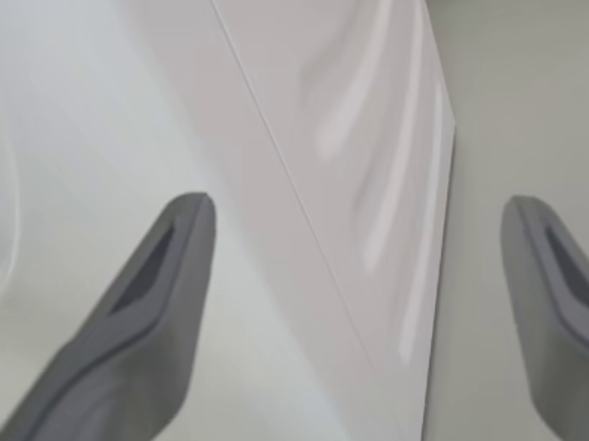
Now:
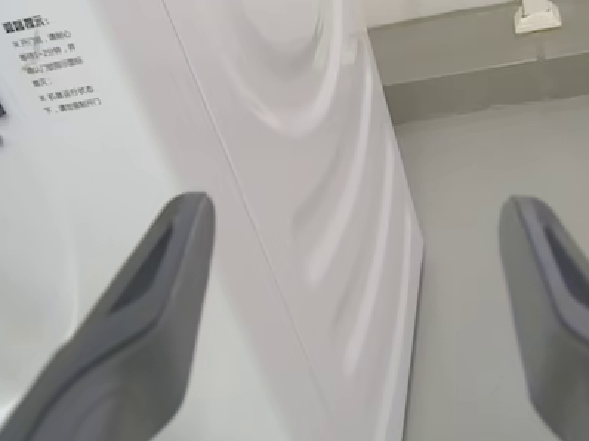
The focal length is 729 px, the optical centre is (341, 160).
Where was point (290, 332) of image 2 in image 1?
[298, 217]
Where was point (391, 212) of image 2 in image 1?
[419, 84]
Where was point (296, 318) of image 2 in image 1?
[306, 201]
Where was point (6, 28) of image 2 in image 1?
out of view
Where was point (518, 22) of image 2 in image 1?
out of view
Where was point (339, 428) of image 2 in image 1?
[361, 330]
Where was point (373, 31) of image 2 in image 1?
out of view
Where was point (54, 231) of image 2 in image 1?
out of view
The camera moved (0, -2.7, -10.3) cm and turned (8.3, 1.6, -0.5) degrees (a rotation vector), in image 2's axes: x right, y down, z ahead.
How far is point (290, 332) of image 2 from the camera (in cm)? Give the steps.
Same point in image 1: (298, 217)
Lens distortion: small
Corrected for the turn = (298, 217) rotated by (-8.3, -1.6, 0.5) degrees = (275, 325)
Disparity in x = 275 - 290 = -15 px
Pixels from centre = 275 - 341 = -66 px
Depth = (focal length · move right - pixels from centre · move ahead) / disparity = (729 · 0 - (-66) · (-10.3)) / (-15) = (0 - 679.8) / (-15) = -679.8 / (-15) = 45.3 cm
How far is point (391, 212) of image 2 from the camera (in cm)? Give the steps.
Same point in image 1: (419, 84)
Lens distortion: small
Corrected for the turn = (419, 84) rotated by (-8.3, -1.6, 0.5) degrees = (398, 191)
Disparity in y = 191 - 212 = -21 px
Pixels from centre = 191 - 160 = 31 px
Depth = (focal length · move down - pixels from centre · move ahead) / disparity = (729 · (-2.7) - 31 · (-10.3)) / (-21) = (-1968.3 - (-319.3)) / (-21) = -1649 / (-21) = 78.5 cm
